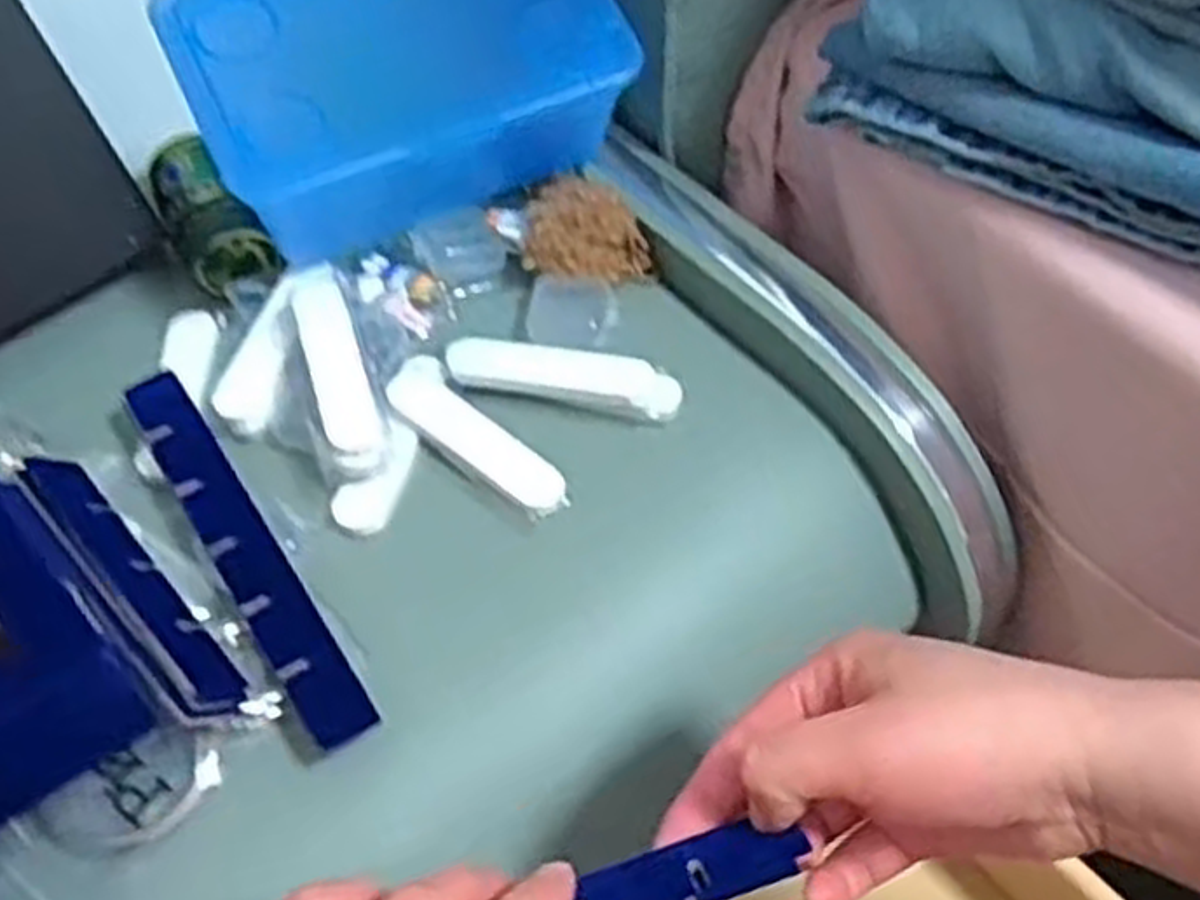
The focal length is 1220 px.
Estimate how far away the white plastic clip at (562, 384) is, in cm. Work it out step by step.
Edges: (443, 353), (683, 398)
True span ≈ 10.2 cm
Span in pixels = √((683 − 443)² + (398 − 353)²) = 244 px
Distance from the camera = focal length × true span / span in pixels = 1220 × 10.2 / 244 = 51.0 cm
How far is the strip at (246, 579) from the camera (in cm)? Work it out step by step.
Edges: (140, 381), (352, 740)
True span ≈ 15.5 cm
Span in pixels = √((352 − 140)² + (740 − 381)²) = 417 px
Distance from the camera = focal length × true span / span in pixels = 1220 × 15.5 / 417 = 45.3 cm
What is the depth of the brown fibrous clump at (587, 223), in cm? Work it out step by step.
Edges: (521, 246), (650, 246)
True span ≈ 5.7 cm
Span in pixels = 650 − 521 = 129 px
Distance from the camera = focal length × true span / span in pixels = 1220 × 5.7 / 129 = 53.9 cm
